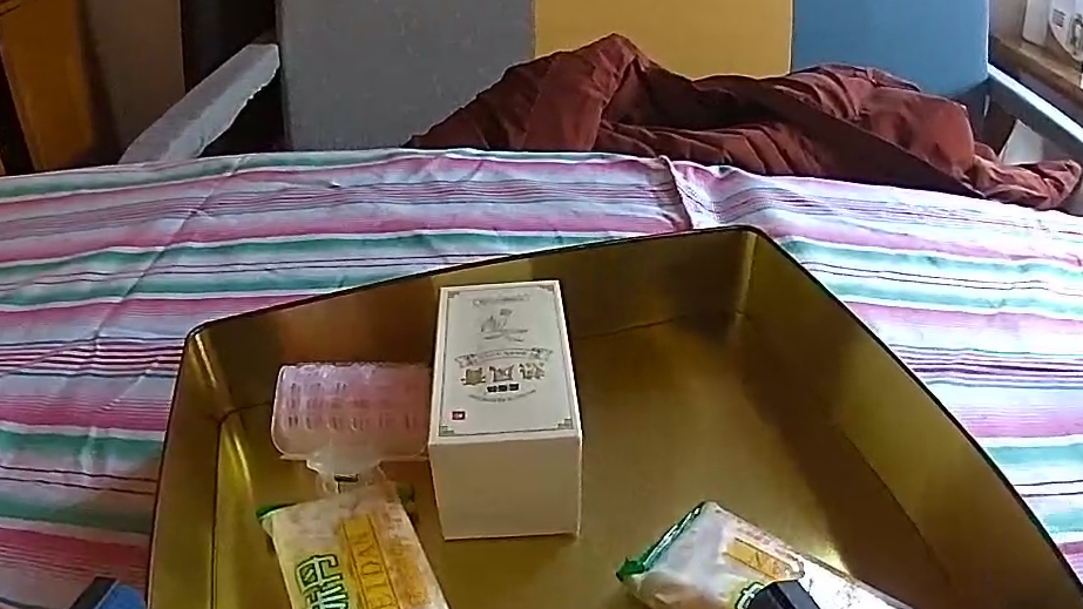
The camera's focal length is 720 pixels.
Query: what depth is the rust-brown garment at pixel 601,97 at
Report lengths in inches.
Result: 24.8 in.
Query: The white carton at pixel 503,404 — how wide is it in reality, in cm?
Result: 5.1 cm.
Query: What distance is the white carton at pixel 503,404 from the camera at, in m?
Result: 0.251 m.
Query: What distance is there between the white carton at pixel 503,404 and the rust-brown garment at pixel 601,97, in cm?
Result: 48.1 cm.
